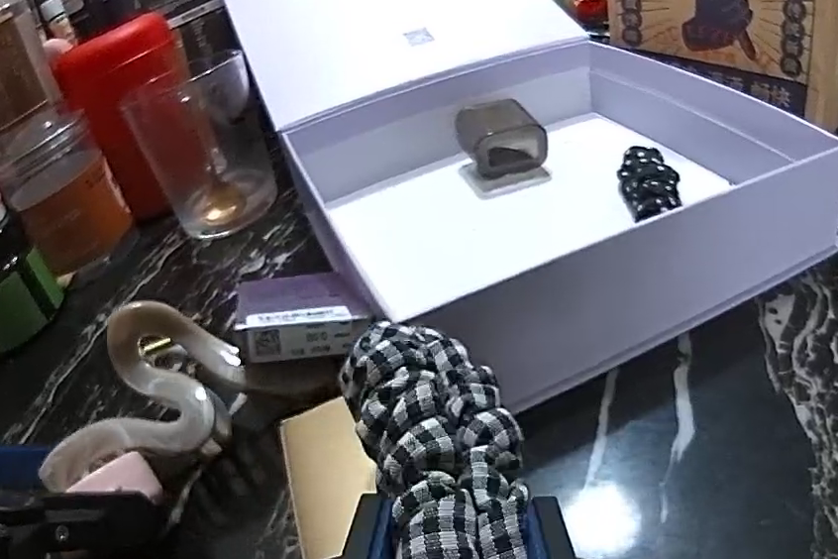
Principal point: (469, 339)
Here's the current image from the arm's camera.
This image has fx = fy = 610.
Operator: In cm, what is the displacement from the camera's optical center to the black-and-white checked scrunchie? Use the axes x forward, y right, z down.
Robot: [12.5, -0.4, 1.8]
